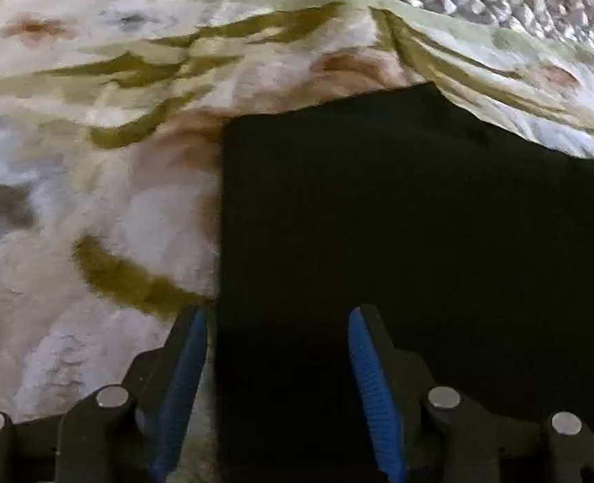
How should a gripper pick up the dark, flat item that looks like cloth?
Pinch it gently by an edge or corner and lift slowly, so it doesn't bunch up or drag the surface beneath it.

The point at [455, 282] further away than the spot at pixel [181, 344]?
yes

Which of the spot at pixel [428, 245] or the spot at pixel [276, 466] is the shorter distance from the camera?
the spot at pixel [276, 466]

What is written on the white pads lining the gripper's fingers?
The pads on the gripper's fingers are blue, not white, and no writing can be seen on them.

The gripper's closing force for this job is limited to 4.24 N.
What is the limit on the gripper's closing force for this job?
The closing force is limited to 4.24 N.

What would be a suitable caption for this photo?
A two-fingered gripper reaches toward a dark, flat item lying on a patterned, fabric-like surface.

